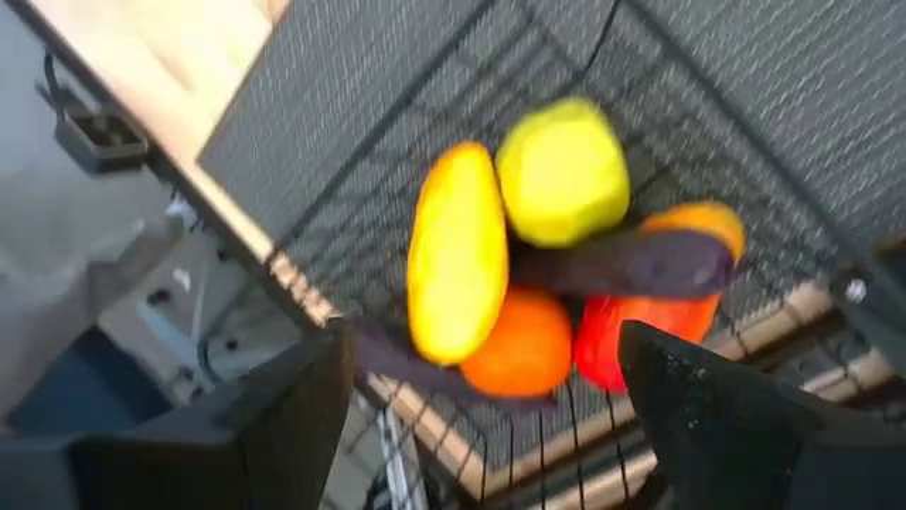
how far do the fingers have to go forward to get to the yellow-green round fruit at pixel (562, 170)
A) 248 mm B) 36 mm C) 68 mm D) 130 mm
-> D
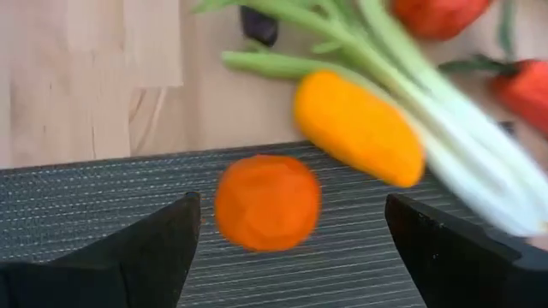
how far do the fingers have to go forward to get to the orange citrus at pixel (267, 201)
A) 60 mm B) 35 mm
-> A
